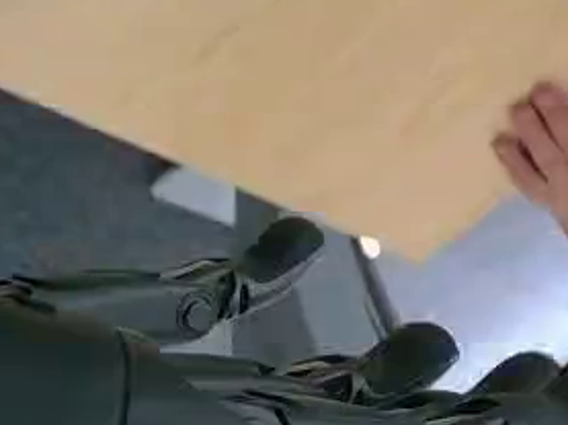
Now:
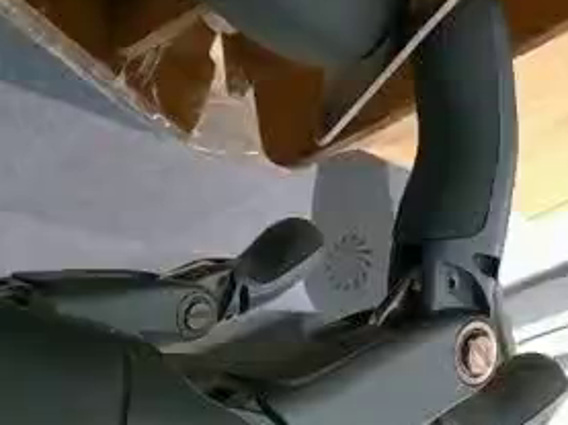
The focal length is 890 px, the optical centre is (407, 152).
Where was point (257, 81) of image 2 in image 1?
out of view
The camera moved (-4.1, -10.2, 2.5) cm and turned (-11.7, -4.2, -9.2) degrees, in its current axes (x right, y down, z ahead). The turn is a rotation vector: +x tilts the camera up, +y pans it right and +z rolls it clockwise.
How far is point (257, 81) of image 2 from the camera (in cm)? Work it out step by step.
Match in image 1: out of view, so can't triangulate
Estimated depth: about 19.8 cm
